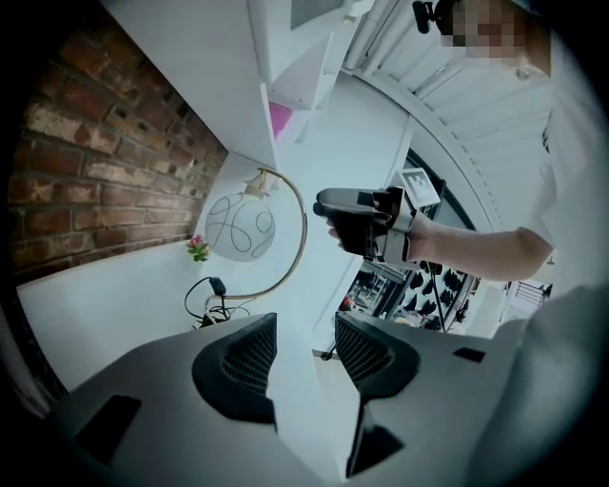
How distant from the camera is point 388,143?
1034 mm

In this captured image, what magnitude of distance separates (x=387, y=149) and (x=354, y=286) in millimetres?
1462

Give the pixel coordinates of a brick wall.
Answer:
(106, 172)

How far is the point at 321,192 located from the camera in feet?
0.658

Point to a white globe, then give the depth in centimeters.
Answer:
(239, 226), 20.6 centimeters

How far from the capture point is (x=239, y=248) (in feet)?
0.711

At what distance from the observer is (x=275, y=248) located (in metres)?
0.947

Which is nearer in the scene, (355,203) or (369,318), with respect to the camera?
(369,318)

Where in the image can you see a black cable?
(185, 301)

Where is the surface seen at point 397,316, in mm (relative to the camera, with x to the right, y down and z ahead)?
(1334, 1073, 1737)

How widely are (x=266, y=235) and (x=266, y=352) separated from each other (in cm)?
18.6

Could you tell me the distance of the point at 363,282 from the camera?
5.234 ft

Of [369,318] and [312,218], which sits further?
[312,218]

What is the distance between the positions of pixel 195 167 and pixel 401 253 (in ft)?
2.367

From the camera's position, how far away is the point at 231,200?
0.699 ft

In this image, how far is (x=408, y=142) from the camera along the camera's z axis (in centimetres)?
107.1

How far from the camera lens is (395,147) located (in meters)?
1.052

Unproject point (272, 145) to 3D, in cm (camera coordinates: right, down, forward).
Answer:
(-9.0, -26.9, 34.3)

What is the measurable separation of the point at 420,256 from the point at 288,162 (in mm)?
960

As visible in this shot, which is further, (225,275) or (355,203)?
(225,275)
